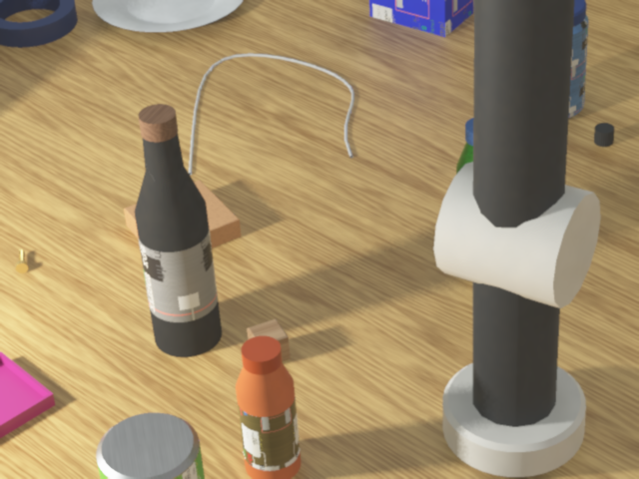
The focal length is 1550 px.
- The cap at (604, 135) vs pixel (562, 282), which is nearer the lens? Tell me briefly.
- pixel (562, 282)
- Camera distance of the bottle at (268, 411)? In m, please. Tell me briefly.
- 1.17 m or so.
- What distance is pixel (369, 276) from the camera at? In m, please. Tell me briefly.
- Roughly 1.42 m from the viewpoint.
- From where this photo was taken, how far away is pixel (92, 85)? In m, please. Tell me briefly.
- Roughly 1.73 m.
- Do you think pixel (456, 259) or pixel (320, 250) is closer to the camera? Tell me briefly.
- Pixel (456, 259), by the look of it.
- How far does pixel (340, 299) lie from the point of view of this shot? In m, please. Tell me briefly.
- Depth: 1.40 m.
